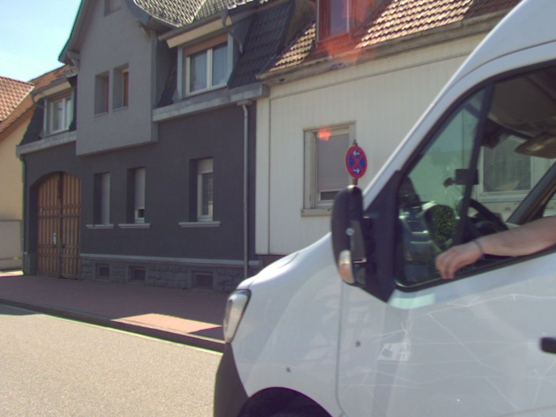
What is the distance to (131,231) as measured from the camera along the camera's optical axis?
14.5 metres

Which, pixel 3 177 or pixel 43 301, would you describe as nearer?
pixel 43 301

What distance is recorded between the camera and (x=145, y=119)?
13867 mm

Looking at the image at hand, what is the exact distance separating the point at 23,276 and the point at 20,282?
1917 millimetres

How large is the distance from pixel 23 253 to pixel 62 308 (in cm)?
960

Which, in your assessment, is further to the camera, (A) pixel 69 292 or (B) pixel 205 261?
(A) pixel 69 292

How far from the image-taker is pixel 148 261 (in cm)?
1379

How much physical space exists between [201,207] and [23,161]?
13.7 m

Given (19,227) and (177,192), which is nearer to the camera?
(177,192)

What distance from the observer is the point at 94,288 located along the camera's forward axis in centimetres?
1416

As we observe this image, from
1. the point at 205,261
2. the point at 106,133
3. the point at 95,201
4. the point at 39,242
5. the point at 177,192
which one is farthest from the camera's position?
the point at 39,242

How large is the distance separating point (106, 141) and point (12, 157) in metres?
10.0

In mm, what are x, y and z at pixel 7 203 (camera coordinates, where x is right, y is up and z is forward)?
(-11463, 180, 22485)

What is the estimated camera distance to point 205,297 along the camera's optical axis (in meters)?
11.8

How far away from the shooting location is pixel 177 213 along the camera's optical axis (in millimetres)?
13139

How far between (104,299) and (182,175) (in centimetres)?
340

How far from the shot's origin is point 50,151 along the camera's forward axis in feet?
58.8

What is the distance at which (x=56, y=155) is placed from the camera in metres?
17.4

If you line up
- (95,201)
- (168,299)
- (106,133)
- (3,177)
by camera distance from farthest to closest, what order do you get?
1. (3,177)
2. (95,201)
3. (106,133)
4. (168,299)

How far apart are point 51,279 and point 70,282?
1627mm

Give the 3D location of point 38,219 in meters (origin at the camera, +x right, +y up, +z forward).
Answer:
(-8.57, -0.39, 18.93)

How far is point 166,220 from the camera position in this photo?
44.1 feet

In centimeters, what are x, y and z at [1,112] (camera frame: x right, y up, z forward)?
(-1305, 438, 2520)
